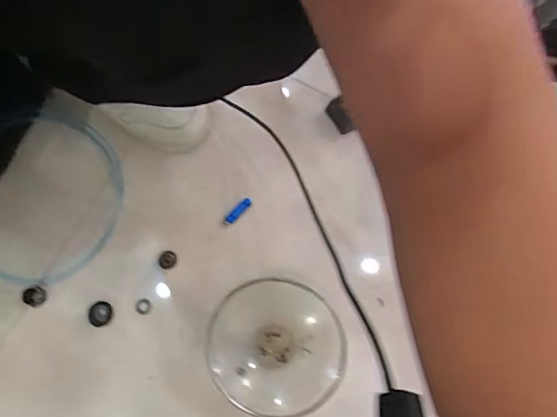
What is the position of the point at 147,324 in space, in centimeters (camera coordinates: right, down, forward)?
(-15.7, 13.9, 53.7)

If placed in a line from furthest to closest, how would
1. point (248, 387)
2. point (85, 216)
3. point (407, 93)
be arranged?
point (85, 216)
point (248, 387)
point (407, 93)

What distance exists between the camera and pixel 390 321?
1.856ft

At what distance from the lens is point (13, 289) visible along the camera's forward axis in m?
0.527

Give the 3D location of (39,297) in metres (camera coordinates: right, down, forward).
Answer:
(-0.284, 0.106, 0.518)

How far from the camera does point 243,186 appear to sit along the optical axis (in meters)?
0.596

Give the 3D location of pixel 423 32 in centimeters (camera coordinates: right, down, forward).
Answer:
(5.2, -6.5, 18.8)

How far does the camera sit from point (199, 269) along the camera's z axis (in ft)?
1.851

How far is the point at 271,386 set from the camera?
51.6 centimetres

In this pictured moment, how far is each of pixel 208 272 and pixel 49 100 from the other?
1.000ft

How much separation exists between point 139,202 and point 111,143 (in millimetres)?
88

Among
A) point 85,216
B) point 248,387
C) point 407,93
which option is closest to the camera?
point 407,93

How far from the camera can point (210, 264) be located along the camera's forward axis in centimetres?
56.7

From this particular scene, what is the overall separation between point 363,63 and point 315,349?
0.391m

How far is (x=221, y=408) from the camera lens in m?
0.537

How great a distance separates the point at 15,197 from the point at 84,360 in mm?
225

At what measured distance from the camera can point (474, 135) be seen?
0.199 m

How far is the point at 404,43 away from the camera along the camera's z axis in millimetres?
192

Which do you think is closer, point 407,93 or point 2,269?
point 407,93

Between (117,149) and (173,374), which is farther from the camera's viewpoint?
(117,149)

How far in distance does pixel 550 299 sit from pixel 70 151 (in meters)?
0.544

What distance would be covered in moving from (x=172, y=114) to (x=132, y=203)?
0.123m

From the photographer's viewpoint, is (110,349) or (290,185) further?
(290,185)
